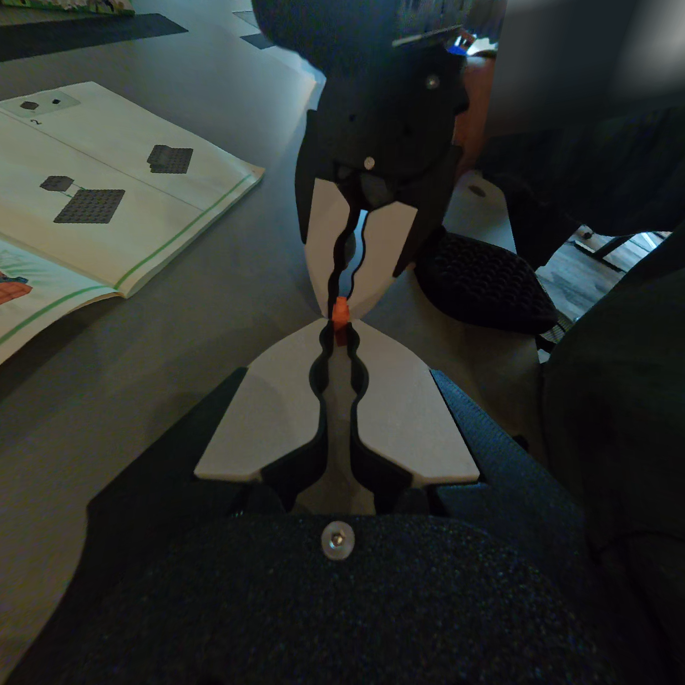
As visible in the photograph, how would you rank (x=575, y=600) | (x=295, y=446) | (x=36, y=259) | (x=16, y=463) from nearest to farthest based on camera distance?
(x=575, y=600) < (x=295, y=446) < (x=16, y=463) < (x=36, y=259)

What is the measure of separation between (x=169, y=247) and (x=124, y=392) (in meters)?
0.108

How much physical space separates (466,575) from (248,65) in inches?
24.36

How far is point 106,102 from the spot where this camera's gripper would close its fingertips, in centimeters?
32.7

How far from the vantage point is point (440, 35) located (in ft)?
0.371

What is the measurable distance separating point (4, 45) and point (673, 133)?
555 millimetres

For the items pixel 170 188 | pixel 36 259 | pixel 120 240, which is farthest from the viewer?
pixel 170 188

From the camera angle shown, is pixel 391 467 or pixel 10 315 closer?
pixel 391 467

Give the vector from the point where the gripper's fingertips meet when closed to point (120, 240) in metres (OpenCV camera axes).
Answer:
(-0.146, -0.059, 0.047)

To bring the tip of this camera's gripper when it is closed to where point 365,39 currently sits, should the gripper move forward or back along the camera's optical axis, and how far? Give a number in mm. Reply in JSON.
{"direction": "back", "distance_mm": 69}

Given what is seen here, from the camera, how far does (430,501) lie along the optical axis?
0.200ft

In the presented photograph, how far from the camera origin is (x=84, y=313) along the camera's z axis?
0.164 meters

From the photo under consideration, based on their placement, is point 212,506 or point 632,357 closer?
point 212,506

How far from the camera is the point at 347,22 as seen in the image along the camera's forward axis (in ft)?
0.237

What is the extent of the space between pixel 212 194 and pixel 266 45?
0.638 m

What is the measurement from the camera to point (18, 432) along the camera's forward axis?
12.7 centimetres

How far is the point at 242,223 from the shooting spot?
248 millimetres

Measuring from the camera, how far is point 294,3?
7.4 centimetres

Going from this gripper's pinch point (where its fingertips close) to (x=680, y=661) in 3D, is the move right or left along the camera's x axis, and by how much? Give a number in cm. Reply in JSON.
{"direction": "right", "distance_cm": 16.6}

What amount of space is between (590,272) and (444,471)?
3296 mm

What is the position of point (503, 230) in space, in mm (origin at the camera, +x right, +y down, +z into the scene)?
(253, -176, 450)

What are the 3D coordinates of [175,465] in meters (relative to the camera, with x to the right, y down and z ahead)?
(-0.037, 0.028, 0.064)

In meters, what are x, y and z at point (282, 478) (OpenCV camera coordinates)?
(-0.014, 0.032, 0.066)

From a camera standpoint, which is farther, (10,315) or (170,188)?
(170,188)

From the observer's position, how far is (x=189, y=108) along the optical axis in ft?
1.026

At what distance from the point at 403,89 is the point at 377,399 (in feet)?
0.487

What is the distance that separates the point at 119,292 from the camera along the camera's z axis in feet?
0.549
